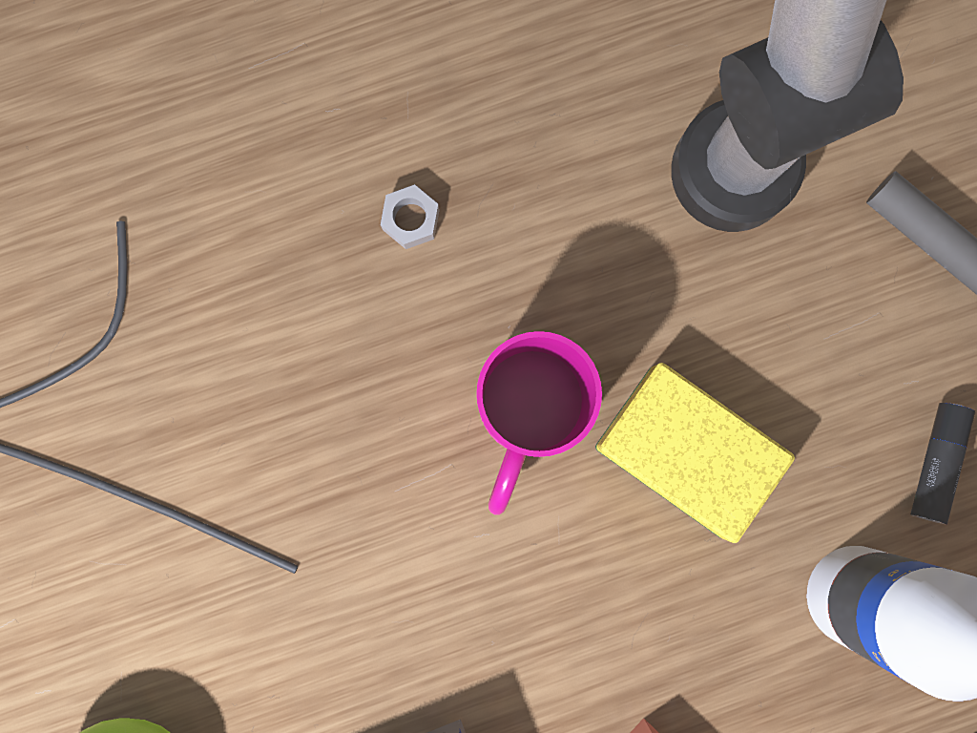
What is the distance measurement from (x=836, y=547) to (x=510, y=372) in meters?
0.223

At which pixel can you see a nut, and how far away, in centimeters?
(402, 200), 65.1 centimeters

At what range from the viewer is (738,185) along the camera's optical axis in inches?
24.15

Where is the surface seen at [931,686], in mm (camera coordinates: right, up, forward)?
(206, -149, 499)

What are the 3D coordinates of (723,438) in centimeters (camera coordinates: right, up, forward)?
(13.5, -4.1, 61.8)

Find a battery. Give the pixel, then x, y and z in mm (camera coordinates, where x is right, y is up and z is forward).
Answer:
(943, 462), at (268, -57, 633)

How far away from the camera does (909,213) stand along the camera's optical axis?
0.640m

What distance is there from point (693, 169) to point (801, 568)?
0.815ft

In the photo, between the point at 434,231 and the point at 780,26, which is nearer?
the point at 780,26

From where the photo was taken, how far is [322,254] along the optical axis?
2.174ft

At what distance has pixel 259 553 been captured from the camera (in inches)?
25.37

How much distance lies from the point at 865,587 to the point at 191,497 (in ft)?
1.280

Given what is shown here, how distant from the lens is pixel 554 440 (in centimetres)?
65.0

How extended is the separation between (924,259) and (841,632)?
9.30 inches

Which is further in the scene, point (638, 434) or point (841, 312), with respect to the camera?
point (841, 312)

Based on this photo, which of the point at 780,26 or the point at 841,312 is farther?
the point at 841,312

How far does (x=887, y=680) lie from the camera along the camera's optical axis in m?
0.644

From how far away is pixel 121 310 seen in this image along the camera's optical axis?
656 mm

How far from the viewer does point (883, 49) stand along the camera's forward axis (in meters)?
0.477
